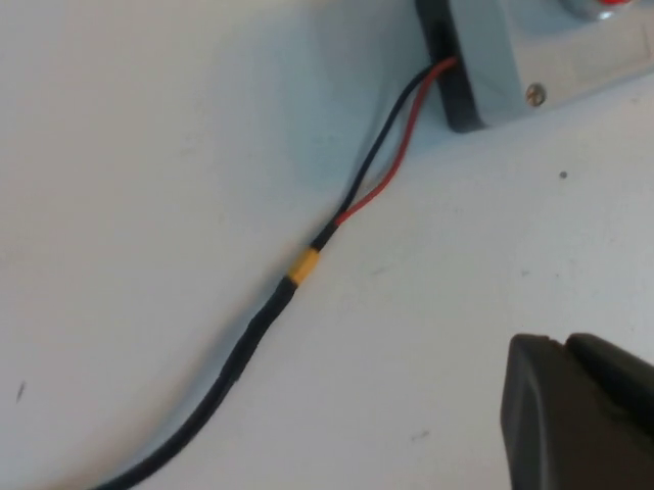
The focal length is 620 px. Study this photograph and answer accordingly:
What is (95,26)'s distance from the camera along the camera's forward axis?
24.7cm

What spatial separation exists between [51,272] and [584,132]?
0.771 feet

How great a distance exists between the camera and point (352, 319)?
0.888 ft

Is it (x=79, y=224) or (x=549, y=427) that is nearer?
(x=549, y=427)

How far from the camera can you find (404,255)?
0.271 m

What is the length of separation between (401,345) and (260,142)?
0.108 metres

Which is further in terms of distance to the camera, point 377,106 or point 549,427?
point 377,106

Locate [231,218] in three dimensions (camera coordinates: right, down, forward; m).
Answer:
(-0.037, -0.014, 0.260)

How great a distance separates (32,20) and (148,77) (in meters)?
0.048

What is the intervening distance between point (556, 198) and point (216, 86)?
0.156 meters

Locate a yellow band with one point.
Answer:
(298, 265)

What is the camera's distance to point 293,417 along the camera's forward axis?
0.271m

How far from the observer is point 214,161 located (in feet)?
0.845

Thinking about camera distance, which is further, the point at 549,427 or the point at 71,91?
the point at 71,91

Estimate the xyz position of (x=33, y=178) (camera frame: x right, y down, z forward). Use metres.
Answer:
(-0.115, -0.030, 0.249)

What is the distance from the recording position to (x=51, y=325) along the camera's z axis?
0.837 feet

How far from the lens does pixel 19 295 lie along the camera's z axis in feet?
0.829

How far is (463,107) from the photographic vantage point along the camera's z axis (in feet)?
0.803
